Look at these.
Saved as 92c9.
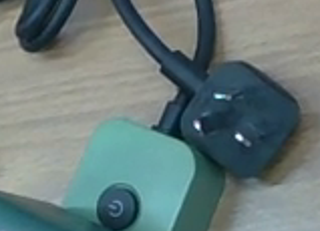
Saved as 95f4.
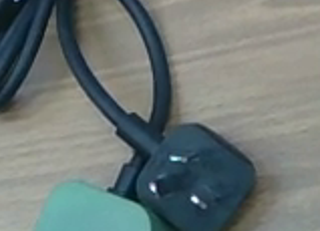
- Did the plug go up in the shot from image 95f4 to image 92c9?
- Yes.
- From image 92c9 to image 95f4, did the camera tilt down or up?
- Up.
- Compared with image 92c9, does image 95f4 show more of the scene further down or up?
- Up.
